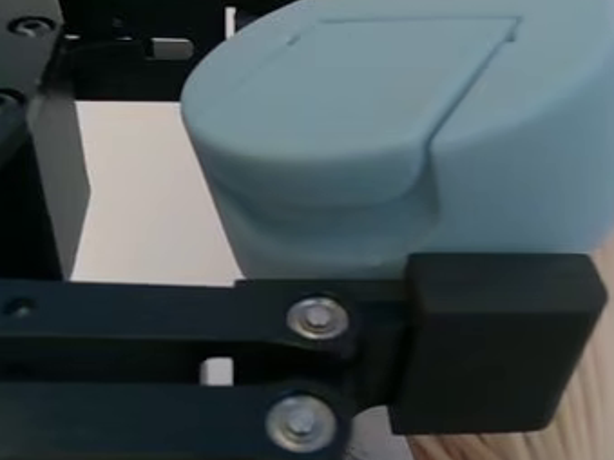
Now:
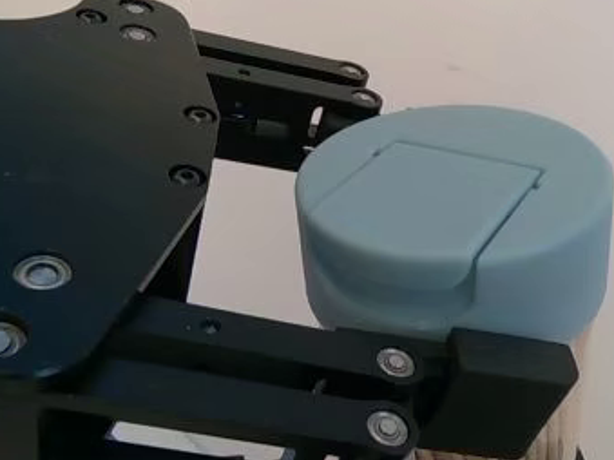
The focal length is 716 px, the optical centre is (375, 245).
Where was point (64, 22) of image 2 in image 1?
moved
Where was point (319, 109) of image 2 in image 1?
moved
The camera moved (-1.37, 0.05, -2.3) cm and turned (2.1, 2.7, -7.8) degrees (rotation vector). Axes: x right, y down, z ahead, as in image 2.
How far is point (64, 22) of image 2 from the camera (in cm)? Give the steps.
Match in image 1: it moved, so can't triangulate
Depth by eye ~ 14.0 cm
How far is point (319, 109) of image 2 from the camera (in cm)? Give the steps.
Match in image 1: it moved, so can't triangulate
Depth by eye ~ 15.4 cm
